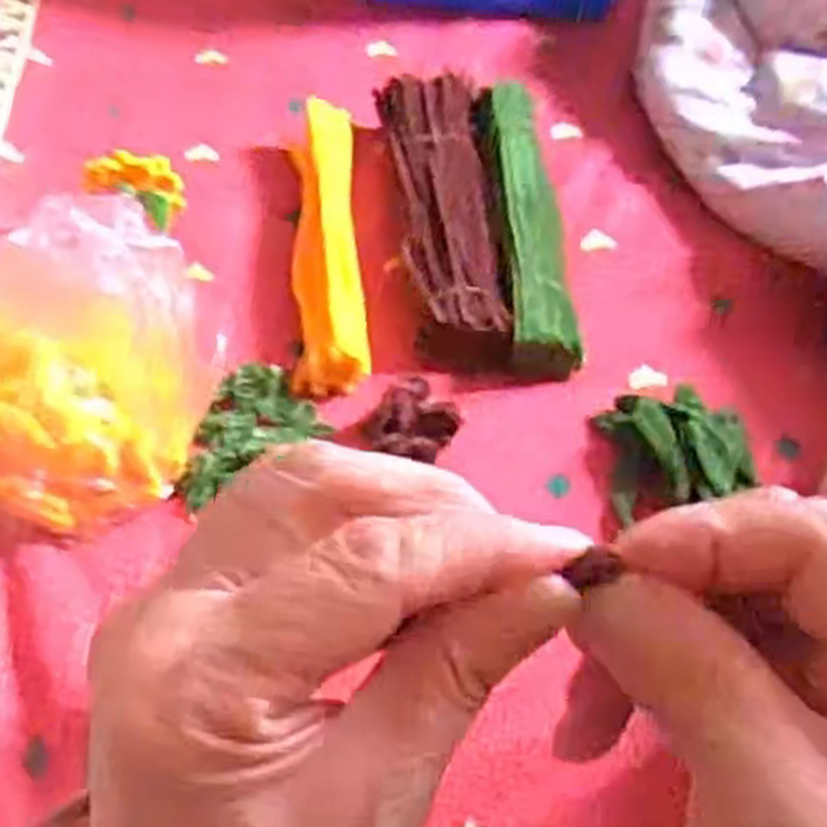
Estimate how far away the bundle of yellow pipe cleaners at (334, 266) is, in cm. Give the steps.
Edges: (325, 100), (330, 397)
Physical size ≈ 22.5 cm
Apparent size = √((330 - 325)² + (397 - 100)²) = 297 px
Focal length ≈ 1070 px
Depth = focal length · physical size / apparent size = 1070 · 22.5 / 297 = 81.1 cm
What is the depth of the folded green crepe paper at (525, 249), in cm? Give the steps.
Edges: (512, 82), (551, 380)
Physical size ≈ 22.9 cm
Apparent size = √((551 - 512)² + (380 - 82)²) = 301 px
Depth = focal length · physical size / apparent size = 1070 · 22.9 / 301 = 81.4 cm
